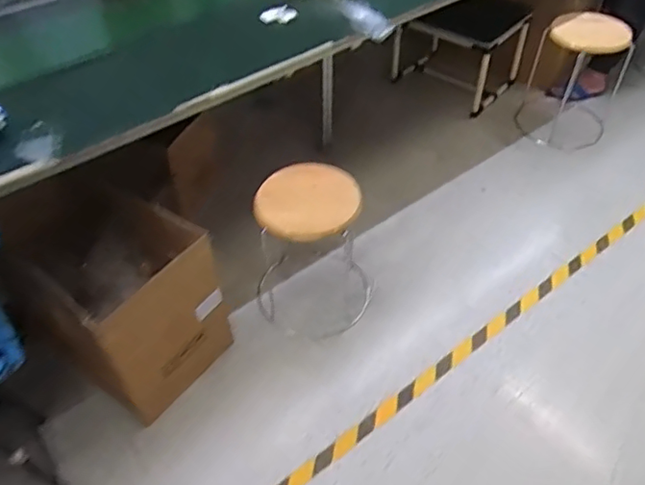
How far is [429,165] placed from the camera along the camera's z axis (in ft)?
7.64

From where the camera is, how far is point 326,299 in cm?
191.1

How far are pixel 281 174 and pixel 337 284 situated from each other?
0.49 meters

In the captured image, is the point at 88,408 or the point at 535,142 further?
the point at 535,142

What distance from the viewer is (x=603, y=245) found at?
2081 mm

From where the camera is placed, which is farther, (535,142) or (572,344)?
(535,142)

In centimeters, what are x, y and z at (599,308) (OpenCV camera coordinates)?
(92.4, 22.1, 189.3)

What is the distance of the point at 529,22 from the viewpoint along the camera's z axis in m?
2.49

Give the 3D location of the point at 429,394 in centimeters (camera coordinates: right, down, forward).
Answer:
(31.6, 45.0, 166.7)

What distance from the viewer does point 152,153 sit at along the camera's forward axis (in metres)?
1.61

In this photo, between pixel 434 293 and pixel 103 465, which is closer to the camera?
pixel 103 465

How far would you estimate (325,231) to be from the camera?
5.259ft

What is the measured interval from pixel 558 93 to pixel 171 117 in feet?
6.35

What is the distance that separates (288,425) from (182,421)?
0.32 meters

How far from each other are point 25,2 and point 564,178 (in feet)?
7.29

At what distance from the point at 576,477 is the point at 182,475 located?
1.08 m

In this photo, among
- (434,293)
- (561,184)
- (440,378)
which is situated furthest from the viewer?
(561,184)

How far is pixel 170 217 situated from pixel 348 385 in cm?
77.9

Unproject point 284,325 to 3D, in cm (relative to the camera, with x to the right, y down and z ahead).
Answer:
(-12.8, 27.7, 185.6)

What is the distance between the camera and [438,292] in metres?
2.00

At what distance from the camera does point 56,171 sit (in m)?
1.39

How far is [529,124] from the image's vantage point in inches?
101.25

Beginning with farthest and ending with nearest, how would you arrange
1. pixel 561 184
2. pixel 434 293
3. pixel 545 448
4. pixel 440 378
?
pixel 561 184 → pixel 434 293 → pixel 440 378 → pixel 545 448
